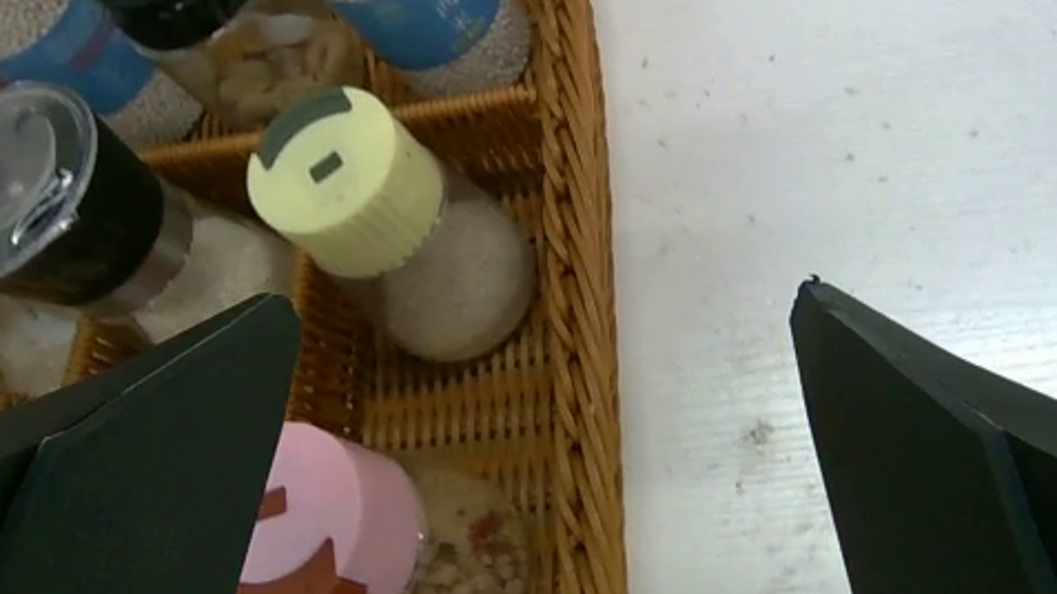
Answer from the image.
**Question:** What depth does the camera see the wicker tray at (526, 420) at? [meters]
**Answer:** 0.308 meters.

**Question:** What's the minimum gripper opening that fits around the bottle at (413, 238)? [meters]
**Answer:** 0.047 meters.

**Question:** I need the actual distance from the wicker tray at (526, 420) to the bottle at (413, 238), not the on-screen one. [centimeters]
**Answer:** 9.1 centimeters.

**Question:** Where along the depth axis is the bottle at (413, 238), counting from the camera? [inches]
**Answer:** 10.0 inches.

